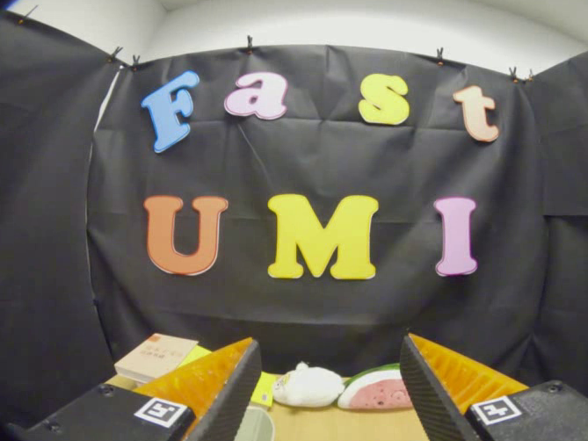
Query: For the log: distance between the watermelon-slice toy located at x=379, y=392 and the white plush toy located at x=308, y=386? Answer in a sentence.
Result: The real-world distance between the watermelon-slice toy located at x=379, y=392 and the white plush toy located at x=308, y=386 is approximately 17.0 cm.
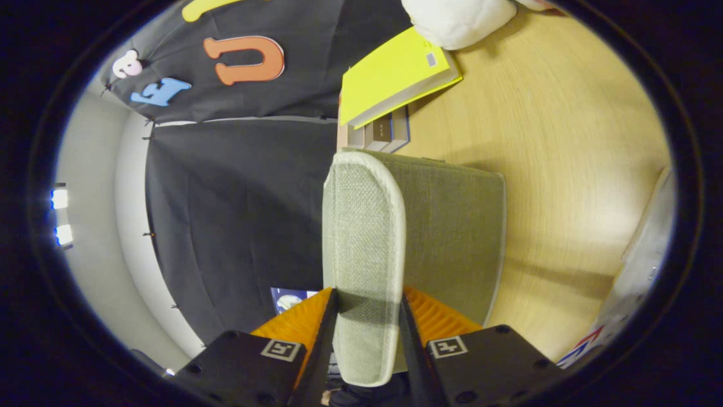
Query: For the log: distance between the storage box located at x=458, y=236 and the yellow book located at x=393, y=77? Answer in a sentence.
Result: The real-world distance between the storage box located at x=458, y=236 and the yellow book located at x=393, y=77 is approximately 28.9 cm.
